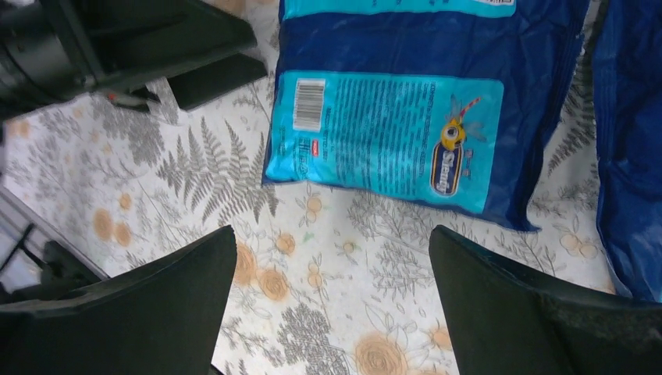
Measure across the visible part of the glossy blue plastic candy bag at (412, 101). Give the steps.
Actual span ~ 17.0 cm
Edge pixels: (275, 88), (558, 115)
Span in pixels = sqrt((558 - 275)**2 + (115 - 88)**2) = 284 px
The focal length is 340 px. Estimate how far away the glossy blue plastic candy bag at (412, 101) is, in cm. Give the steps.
Distance from the camera = focal length * actual span / span in pixels = 340 * 17.0 / 284 = 20.4 cm
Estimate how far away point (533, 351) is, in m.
0.071
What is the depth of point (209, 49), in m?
0.182
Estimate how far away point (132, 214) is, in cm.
37.3
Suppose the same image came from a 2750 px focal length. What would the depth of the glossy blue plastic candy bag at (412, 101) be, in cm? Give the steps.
Distance from the camera = focal length * actual span / span in pixels = 2750 * 17.0 / 284 = 164.6 cm
